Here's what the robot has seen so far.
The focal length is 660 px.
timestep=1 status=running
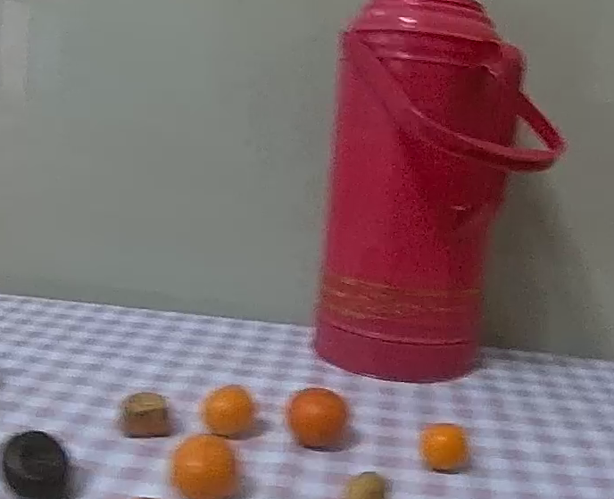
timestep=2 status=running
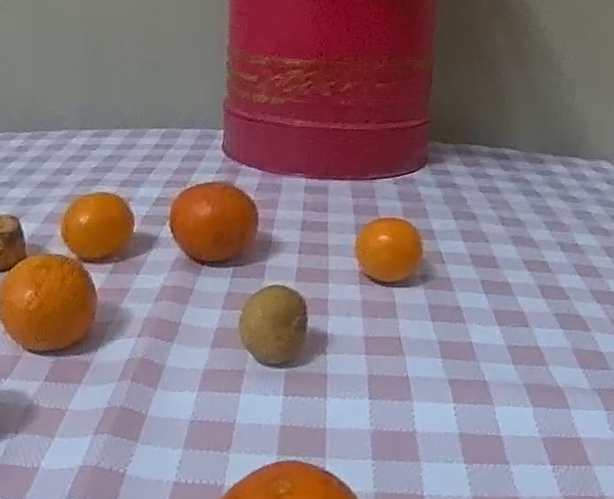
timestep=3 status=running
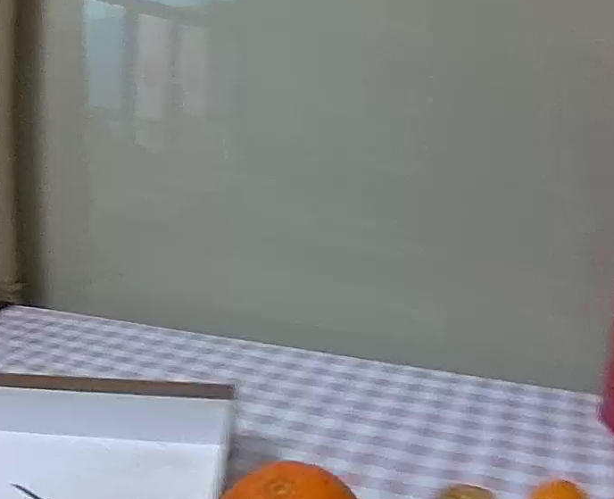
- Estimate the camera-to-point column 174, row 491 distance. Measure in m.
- 0.372 m
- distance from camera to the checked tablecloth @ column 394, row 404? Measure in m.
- 0.528 m
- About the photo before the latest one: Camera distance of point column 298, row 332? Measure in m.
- 0.234 m
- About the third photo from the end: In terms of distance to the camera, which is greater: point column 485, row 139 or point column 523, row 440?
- point column 485, row 139
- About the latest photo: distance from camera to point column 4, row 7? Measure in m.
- 0.748 m
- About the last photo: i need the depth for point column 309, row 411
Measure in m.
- 0.506 m
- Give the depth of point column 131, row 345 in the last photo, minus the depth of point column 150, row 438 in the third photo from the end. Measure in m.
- 0.245 m
